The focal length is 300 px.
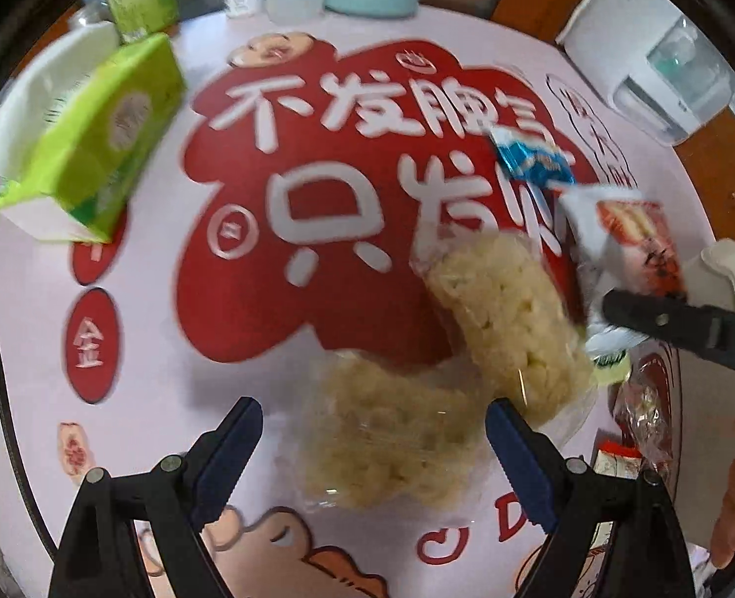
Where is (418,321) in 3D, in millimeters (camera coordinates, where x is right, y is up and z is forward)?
(23, -10, 134)

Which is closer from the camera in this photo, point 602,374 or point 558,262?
point 602,374

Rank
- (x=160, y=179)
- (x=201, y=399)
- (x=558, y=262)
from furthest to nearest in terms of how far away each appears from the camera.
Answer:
(x=558, y=262) > (x=160, y=179) > (x=201, y=399)

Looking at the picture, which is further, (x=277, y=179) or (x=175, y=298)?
(x=277, y=179)

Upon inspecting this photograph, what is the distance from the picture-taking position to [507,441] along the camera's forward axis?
0.285 ft

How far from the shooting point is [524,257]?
122mm

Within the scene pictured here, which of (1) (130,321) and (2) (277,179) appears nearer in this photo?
(1) (130,321)

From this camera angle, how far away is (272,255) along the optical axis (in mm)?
133

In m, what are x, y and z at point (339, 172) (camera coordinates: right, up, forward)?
(-0.015, 0.067, 0.151)

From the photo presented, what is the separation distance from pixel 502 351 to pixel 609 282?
8.0 centimetres

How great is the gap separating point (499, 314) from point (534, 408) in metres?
0.040

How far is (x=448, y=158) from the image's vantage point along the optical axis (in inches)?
6.48

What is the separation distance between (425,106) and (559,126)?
0.141 m

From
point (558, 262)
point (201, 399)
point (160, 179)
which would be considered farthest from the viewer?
point (558, 262)

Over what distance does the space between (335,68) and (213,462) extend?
0.246 meters

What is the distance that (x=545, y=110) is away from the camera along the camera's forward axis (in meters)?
0.209

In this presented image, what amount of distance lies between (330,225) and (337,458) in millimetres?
103

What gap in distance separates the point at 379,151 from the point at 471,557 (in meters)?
0.225

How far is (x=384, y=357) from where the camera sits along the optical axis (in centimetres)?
12.8

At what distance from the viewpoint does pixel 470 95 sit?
191 millimetres

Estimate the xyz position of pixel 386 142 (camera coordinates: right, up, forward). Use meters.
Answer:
(0.011, 0.092, 0.161)

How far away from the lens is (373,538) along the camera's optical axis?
105 millimetres

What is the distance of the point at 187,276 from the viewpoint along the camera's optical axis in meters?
0.125
